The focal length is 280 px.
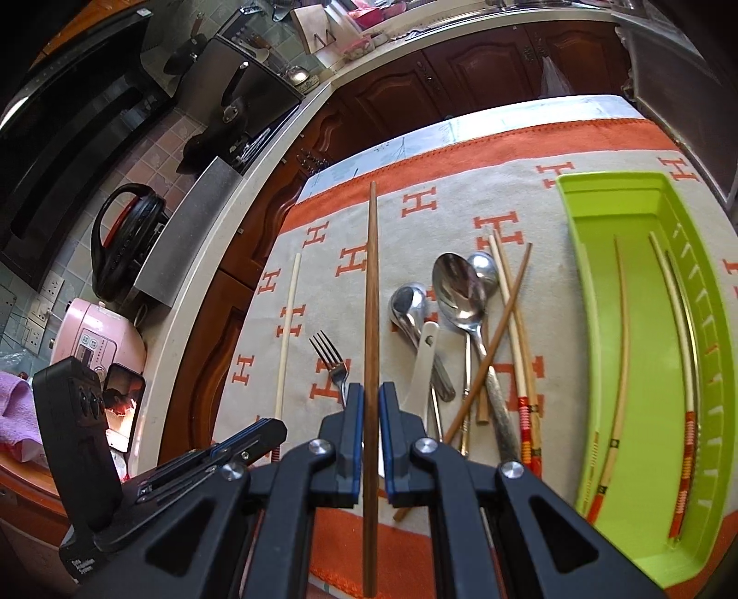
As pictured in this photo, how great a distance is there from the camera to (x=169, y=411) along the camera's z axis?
0.376 m

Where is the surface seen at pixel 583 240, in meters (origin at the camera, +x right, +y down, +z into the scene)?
(0.184, -0.067, 0.185)

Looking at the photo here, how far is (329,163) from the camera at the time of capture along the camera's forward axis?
0.751 meters

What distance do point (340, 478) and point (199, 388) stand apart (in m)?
0.483

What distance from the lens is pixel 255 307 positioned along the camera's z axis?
0.429 metres

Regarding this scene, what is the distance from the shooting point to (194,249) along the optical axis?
47.2cm

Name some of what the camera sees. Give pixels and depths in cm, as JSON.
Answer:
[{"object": "dark brown wooden chopstick", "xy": [371, 295], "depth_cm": 14.5}]

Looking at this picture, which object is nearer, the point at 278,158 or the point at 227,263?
the point at 227,263

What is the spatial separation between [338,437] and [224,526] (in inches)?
1.88

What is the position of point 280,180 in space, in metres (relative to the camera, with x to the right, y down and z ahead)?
(-0.218, -0.332, 0.601)

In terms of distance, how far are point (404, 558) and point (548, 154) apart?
1.408 ft

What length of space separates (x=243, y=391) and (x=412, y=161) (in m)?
0.411

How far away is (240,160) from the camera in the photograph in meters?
0.610

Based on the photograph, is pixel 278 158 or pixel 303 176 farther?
pixel 303 176

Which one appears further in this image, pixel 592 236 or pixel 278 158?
pixel 278 158

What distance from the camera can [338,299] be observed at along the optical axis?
323 millimetres

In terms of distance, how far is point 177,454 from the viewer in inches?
14.73

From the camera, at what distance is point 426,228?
29.6 cm
